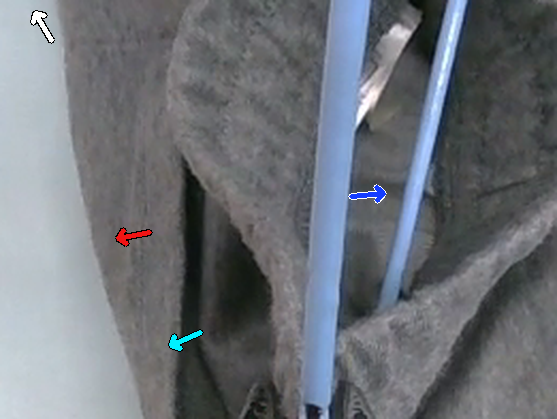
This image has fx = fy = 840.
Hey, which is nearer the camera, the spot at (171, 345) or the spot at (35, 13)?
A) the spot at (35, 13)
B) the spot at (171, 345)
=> B) the spot at (171, 345)
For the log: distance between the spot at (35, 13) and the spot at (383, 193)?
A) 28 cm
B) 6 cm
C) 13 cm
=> C) 13 cm
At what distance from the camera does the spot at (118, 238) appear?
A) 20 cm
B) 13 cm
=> A) 20 cm
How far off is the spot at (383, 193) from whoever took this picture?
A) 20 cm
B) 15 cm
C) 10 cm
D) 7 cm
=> A) 20 cm
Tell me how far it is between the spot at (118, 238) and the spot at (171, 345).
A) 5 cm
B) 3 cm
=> B) 3 cm
